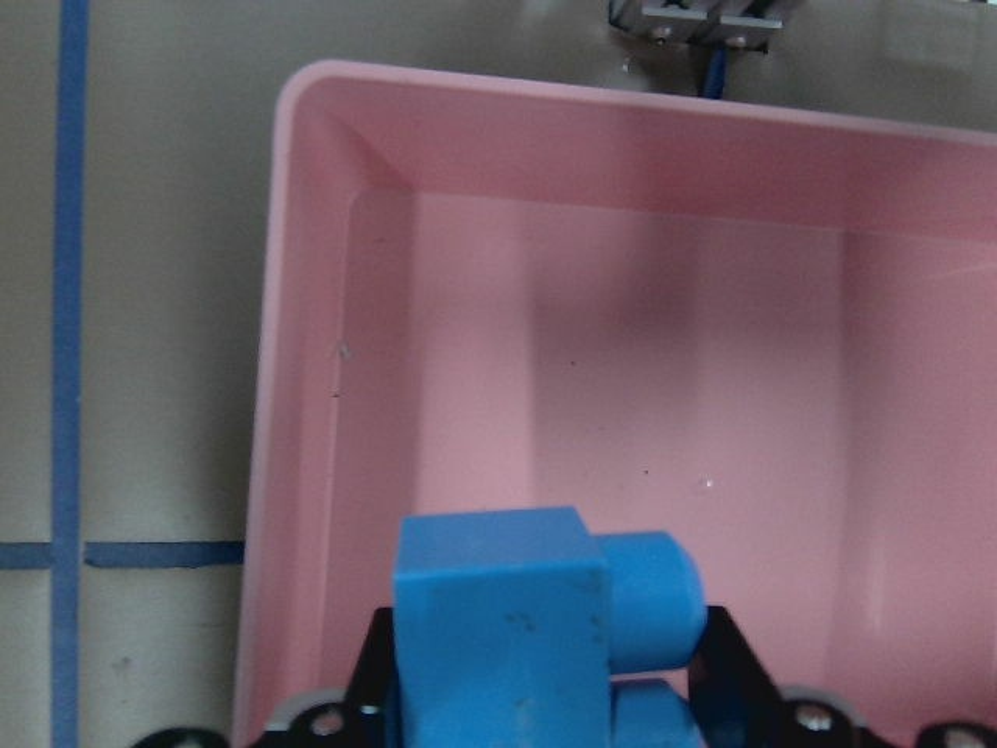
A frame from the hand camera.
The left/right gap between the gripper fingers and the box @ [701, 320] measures 7.0 cm right.
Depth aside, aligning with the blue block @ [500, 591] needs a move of 1.3 cm left and 1.9 cm up.
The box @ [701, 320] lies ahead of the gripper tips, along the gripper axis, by 15.1 cm.
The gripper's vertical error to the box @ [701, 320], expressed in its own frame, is 6.5 cm up.
